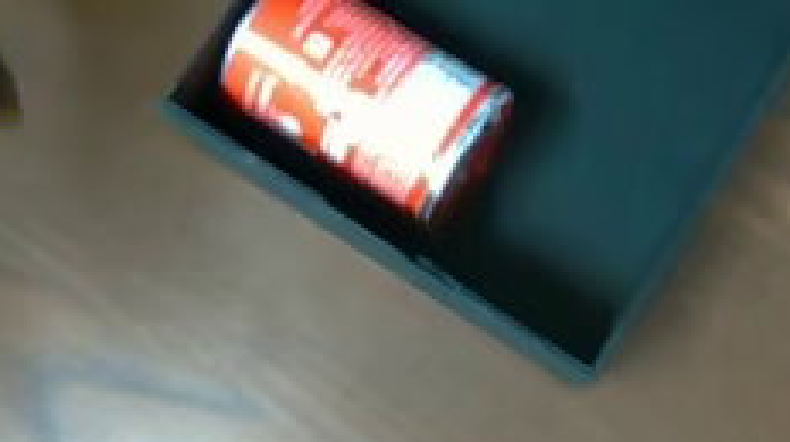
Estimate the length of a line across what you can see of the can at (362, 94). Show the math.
Real size ≈ 5.9 cm
Opposite edges: (323, 156), (403, 30)
Apparent size = √((403 - 323)² + (156 - 30)²) = 149 px
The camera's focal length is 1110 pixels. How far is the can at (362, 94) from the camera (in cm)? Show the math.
Distance = focal length × real size / apparent size = 1110 × 5.9 / 149 = 44.0 cm
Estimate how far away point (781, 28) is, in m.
0.464
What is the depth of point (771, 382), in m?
0.482
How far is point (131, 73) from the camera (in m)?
0.505
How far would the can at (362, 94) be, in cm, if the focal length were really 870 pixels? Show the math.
Distance = focal length × real size / apparent size = 870 × 5.9 / 149 = 34.4 cm
